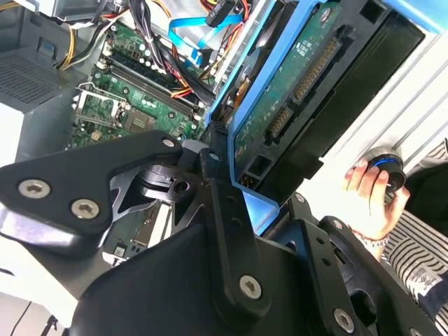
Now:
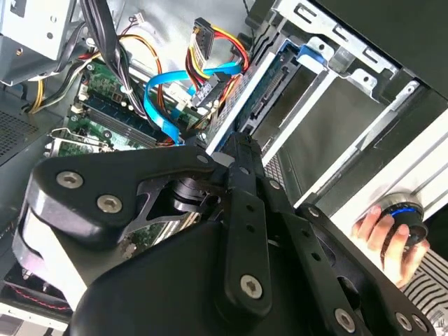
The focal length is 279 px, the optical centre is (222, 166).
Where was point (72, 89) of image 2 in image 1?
[97, 49]
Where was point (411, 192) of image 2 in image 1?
[392, 147]
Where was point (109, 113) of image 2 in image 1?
[130, 67]
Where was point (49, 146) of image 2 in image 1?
[76, 99]
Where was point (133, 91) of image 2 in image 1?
[153, 40]
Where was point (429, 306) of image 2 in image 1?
[413, 265]
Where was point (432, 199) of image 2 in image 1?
[411, 154]
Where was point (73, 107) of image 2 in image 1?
[98, 63]
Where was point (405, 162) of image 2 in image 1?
[385, 117]
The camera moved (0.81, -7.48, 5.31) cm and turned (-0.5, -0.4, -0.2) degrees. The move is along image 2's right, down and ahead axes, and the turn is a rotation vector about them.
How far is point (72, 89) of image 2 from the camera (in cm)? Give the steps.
Same point in image 1: (97, 49)
Lens distortion: small
Corrected for the turn = (97, 49) rotated by (0.5, 0.4, 0.2) degrees = (99, 46)
Disparity in y = 46 - 89 = -43 px
Pixels from centre = 46 - 166 = -120 px
Depth = (focal length · move down - pixels from centre · move ahead) / disparity = (279 · (-7.48) - (-120) · 5.31) / (-43) = (-2086.92 - (-637.2)) / (-43) = -1449.72 / (-43) = 33.7 cm
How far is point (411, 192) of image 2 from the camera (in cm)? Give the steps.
Same point in image 1: (392, 147)
Lens distortion: small
Corrected for the turn = (392, 147) rotated by (0.5, 0.4, 0.2) degrees = (395, 145)
Disparity in y = 145 - 192 = -47 px
Pixels from centre = 145 - 166 = -21 px
Depth = (focal length · move down - pixels from centre · move ahead) / disparity = (279 · (-7.48) - (-21) · 5.31) / (-47) = (-2086.92 - (-111.51)) / (-47) = -1975.41 / (-47) = 42.0 cm
